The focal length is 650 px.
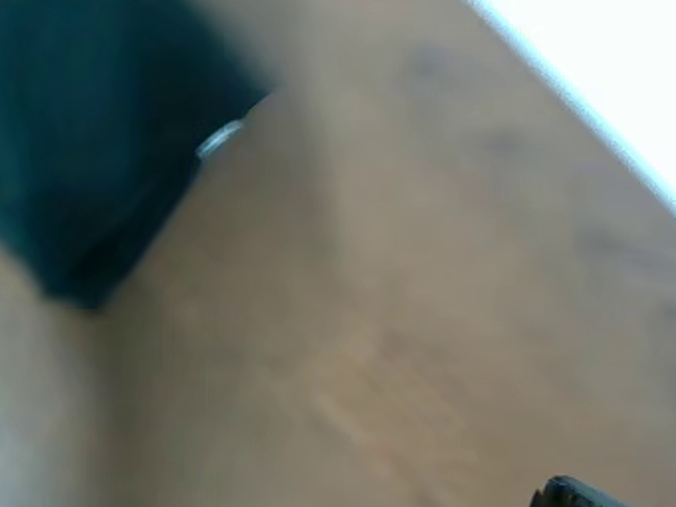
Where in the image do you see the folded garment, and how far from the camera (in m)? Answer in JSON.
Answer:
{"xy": [56, 135], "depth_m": 0.301}

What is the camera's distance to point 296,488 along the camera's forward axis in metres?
0.367

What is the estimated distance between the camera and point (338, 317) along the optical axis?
40.5 centimetres

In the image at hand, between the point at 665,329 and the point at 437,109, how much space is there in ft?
0.880

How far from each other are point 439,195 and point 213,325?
0.195 metres

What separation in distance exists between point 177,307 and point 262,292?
5.4 cm

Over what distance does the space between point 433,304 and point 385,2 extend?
0.712 ft

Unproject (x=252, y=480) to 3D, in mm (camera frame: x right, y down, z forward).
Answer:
(-48, 128, 354)

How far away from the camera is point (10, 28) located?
0.956ft

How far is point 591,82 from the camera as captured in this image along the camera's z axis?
546mm

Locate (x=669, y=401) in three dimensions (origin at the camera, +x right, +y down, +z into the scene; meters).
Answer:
(0.259, 0.118, 0.554)

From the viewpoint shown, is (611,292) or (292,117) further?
(611,292)

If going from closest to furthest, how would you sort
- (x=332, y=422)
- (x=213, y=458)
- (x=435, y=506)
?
(x=213, y=458)
(x=332, y=422)
(x=435, y=506)

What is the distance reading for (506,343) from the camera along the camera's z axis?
47.5 centimetres

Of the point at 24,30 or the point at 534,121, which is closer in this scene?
the point at 24,30

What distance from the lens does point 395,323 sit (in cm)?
42.8

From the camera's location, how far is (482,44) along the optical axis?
52.3cm

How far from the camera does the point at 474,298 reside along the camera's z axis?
0.468 m
